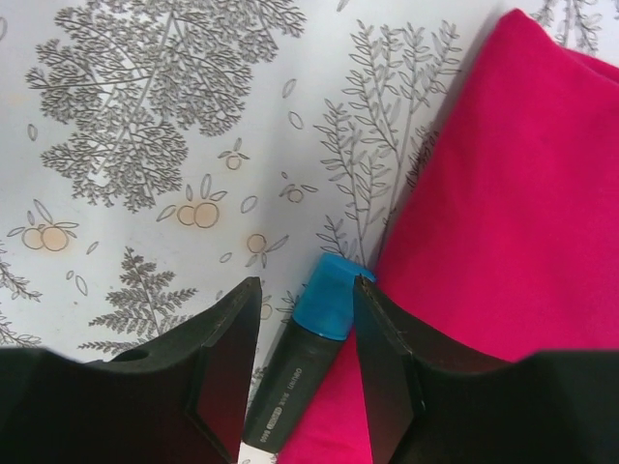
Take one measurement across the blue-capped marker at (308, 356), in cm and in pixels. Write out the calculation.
Physical size ≈ 2.5 cm
Opposite edges: (279, 342), (329, 367)
Size in pixels = √((329 − 279)² + (367 − 342)²) = 56 px
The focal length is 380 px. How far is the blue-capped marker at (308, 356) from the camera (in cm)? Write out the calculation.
Depth = focal length × physical size / size in pixels = 380 × 2.5 / 56 = 17.0 cm
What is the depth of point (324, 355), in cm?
16.5
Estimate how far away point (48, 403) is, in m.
0.04
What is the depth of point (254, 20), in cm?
13.5
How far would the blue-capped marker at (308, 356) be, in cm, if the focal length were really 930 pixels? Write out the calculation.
Depth = focal length × physical size / size in pixels = 930 × 2.5 / 56 = 41.5 cm
